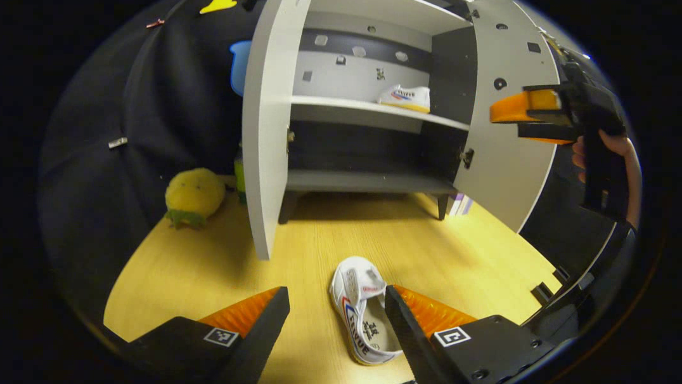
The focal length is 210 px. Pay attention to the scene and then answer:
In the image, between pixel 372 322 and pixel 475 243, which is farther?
pixel 475 243

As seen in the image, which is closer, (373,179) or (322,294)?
(322,294)

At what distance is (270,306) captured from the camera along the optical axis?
10.9 centimetres

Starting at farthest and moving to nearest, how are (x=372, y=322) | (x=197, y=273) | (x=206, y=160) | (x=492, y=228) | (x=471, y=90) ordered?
1. (x=206, y=160)
2. (x=492, y=228)
3. (x=471, y=90)
4. (x=197, y=273)
5. (x=372, y=322)

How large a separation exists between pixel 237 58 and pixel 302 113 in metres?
0.38

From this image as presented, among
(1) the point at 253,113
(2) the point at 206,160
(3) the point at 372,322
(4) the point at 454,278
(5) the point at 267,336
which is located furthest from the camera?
(2) the point at 206,160

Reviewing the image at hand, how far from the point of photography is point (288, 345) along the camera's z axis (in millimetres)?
207

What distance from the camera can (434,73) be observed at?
563mm

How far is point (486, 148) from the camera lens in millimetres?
386

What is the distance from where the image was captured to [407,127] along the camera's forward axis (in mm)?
671

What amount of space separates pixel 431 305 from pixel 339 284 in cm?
22.0

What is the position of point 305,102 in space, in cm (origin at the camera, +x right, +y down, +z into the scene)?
(-6.8, -19.9, 35.8)

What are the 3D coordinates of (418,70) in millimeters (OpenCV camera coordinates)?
(290, -507, 582)

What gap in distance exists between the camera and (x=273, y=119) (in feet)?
0.72

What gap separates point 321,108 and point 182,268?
638mm

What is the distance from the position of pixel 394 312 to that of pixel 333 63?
726mm

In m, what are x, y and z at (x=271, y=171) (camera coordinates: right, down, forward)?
(-0.088, -0.030, 0.245)

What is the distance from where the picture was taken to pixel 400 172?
0.55m

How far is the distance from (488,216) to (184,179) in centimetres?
99.4

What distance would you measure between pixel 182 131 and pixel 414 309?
0.91 metres

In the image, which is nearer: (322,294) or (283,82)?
(283,82)

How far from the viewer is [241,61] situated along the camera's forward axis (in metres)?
0.53

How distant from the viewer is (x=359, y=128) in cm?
64.9
